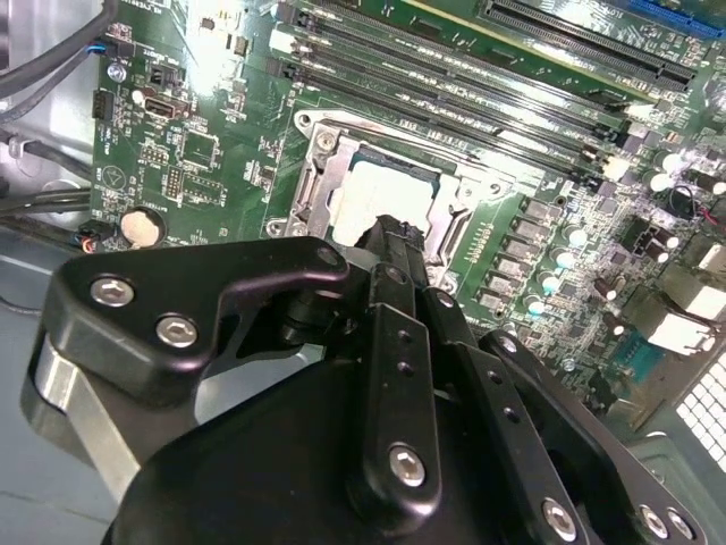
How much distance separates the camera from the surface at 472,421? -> 3.3 inches
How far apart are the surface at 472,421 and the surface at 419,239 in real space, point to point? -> 3.2 inches
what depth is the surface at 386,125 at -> 8.0 inches
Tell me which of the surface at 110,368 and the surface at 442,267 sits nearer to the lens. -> the surface at 110,368
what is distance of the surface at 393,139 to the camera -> 8.1 inches
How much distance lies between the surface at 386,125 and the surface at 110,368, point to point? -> 6.5 inches
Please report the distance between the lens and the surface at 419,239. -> 6.1 inches
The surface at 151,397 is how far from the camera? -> 2.6 inches
